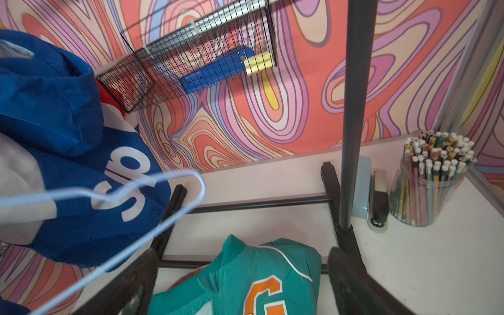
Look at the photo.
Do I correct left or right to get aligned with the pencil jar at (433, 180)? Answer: right
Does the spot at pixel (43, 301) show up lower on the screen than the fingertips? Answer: Yep.
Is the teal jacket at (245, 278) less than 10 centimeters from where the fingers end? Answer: Nope.
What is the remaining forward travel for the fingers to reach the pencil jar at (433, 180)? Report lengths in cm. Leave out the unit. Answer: 19.5
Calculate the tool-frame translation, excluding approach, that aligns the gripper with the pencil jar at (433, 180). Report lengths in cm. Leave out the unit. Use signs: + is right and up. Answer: 32.5, -8.0
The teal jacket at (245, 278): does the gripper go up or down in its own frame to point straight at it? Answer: down
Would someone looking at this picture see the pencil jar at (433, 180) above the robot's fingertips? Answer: Yep.
